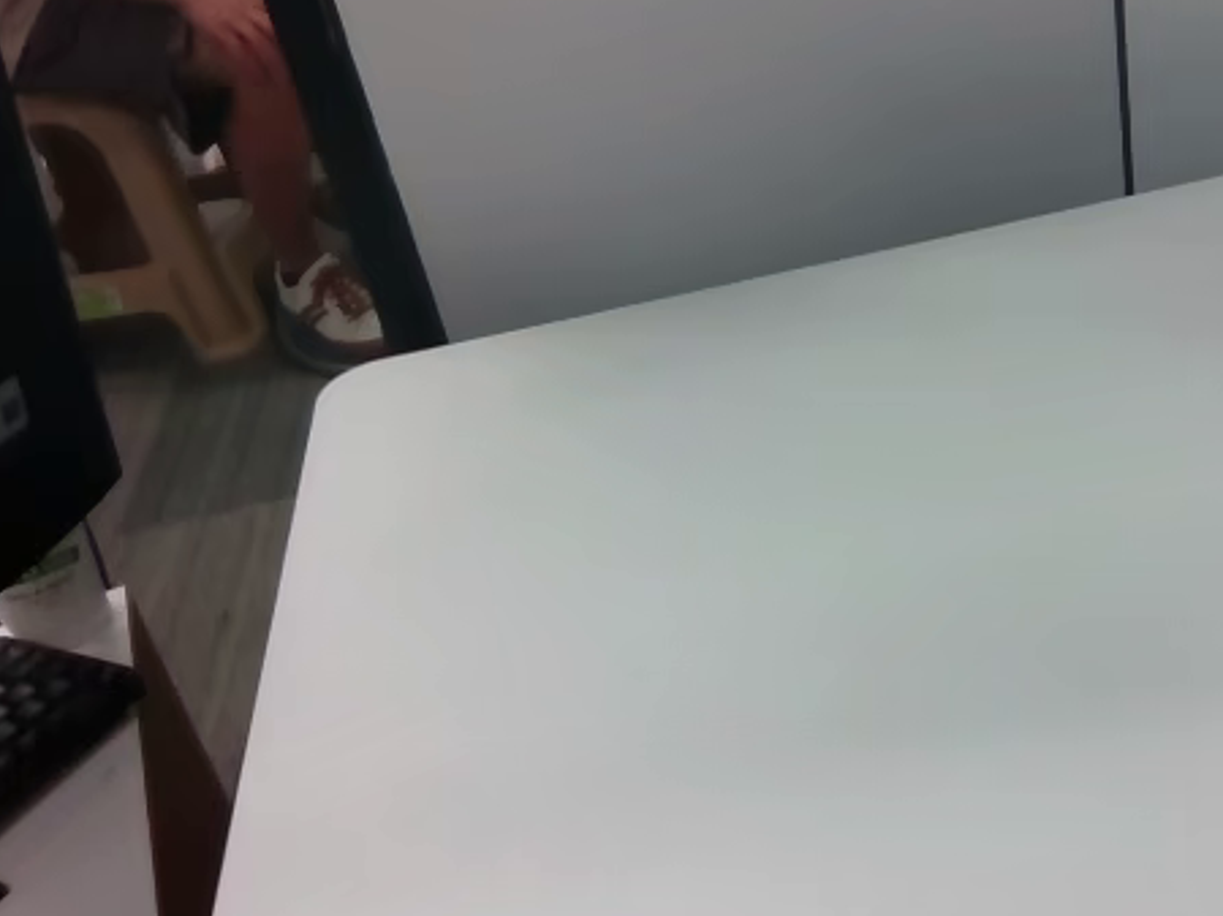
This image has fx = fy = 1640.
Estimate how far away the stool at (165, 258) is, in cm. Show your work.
Actual size ~ 35.7 cm
Endpoints: (122, 109), (191, 346)
Size in pixels = sqrt((191 - 122)**2 + (346 - 109)**2) = 247 px
Distance from the camera = focal length * actual size / size in pixels = 1640 * 35.7 / 247 = 237.0 cm
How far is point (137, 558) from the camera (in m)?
2.080
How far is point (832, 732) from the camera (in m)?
0.528
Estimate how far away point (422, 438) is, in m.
0.718
